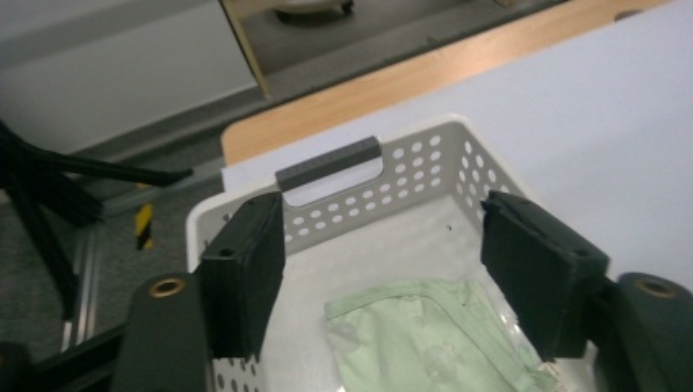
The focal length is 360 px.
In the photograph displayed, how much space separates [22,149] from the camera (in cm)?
95.2

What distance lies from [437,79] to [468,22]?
52.15 inches

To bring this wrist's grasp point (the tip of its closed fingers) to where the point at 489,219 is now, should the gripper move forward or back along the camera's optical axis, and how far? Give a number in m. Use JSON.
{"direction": "back", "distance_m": 0.020}

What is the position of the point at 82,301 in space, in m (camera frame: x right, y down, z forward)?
(-0.766, 0.305, 1.018)

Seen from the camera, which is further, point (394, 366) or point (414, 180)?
point (414, 180)

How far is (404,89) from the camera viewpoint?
1.450 feet

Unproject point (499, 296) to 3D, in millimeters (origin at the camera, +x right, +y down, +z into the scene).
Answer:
(109, 72, 254)

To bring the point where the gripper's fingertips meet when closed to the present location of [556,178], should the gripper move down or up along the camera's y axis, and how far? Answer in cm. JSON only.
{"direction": "up", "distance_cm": 2.2}

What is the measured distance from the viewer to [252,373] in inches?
8.98

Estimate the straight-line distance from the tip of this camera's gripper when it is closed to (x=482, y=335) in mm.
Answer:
156

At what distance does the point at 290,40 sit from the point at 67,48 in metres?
0.896

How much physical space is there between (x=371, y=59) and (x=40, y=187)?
1234mm

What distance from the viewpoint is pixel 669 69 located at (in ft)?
1.180

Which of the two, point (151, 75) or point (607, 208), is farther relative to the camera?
point (151, 75)

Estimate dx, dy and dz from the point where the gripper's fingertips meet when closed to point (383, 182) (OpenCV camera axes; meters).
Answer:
(0.019, -0.018, 0.164)

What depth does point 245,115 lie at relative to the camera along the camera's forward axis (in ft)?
4.612

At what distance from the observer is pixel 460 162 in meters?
0.275

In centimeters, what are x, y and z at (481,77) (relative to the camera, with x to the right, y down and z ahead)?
(15.2, -13.4, 39.9)

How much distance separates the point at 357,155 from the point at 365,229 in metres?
0.078

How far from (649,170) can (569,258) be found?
313mm

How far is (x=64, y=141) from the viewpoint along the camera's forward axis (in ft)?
4.158

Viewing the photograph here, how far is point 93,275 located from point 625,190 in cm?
128.5

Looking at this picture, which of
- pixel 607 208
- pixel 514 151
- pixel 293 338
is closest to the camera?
pixel 293 338

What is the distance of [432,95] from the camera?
1.296 ft

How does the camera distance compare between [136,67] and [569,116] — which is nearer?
[569,116]

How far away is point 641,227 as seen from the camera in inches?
10.57

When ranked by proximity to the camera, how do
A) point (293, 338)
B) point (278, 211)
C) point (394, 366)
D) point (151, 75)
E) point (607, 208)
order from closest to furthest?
point (278, 211), point (394, 366), point (293, 338), point (607, 208), point (151, 75)
